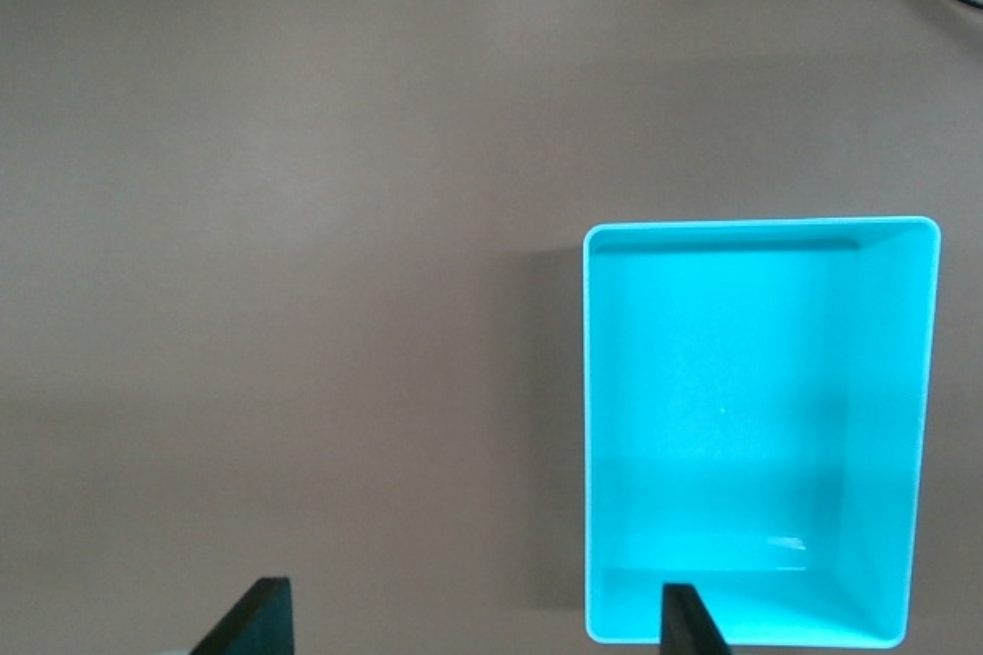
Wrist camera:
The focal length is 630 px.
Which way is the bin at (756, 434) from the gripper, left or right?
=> The bin at (756, 434)? right.
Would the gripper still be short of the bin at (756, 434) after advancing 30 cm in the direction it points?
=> Yes
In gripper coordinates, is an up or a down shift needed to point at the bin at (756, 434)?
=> It's down.
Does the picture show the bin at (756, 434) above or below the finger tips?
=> In the picture, the bin at (756, 434) is above the finger tips.
